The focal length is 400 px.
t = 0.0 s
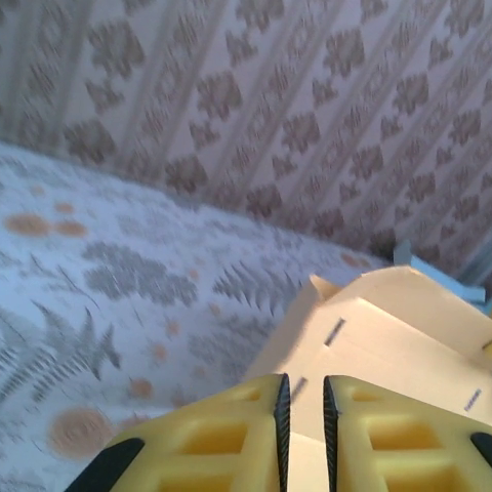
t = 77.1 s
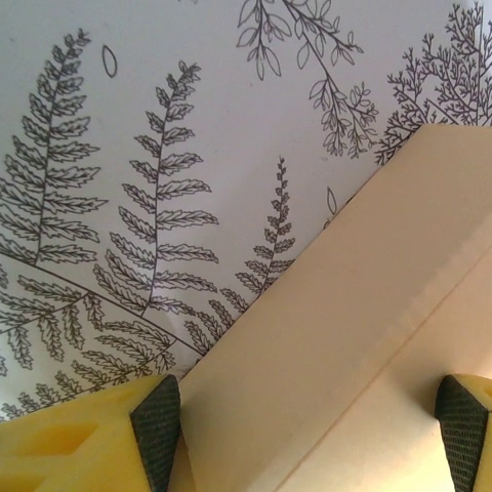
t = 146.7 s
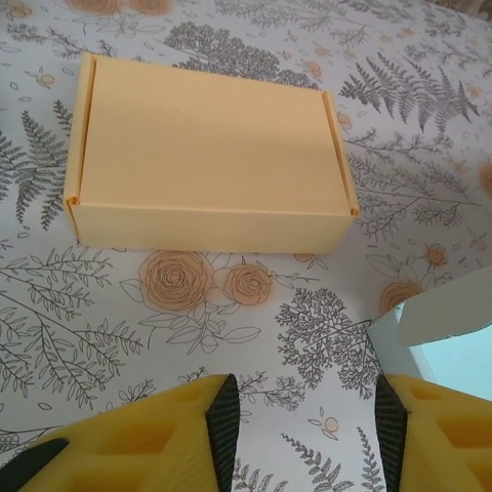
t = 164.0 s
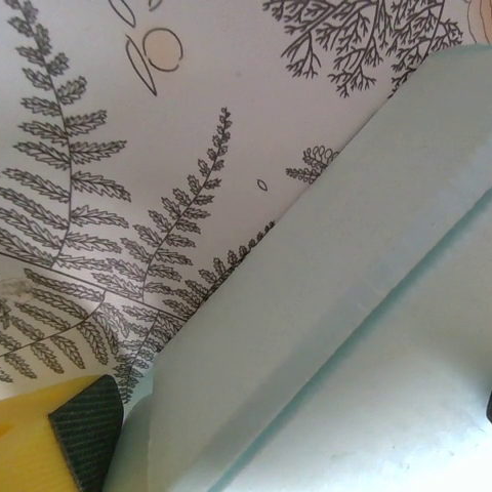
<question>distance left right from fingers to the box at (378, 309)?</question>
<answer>Right by 1.1 centimeters.</answer>
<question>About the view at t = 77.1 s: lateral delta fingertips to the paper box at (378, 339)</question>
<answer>Right by 1.3 centimeters.</answer>
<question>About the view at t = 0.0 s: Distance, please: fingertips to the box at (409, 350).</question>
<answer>20.2 centimeters.</answer>
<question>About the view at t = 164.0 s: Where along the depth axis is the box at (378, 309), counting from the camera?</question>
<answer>6.6 centimeters.</answer>
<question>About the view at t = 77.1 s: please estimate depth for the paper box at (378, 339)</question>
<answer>7.5 centimeters.</answer>
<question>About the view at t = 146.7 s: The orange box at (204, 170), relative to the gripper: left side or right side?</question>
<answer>Left.</answer>
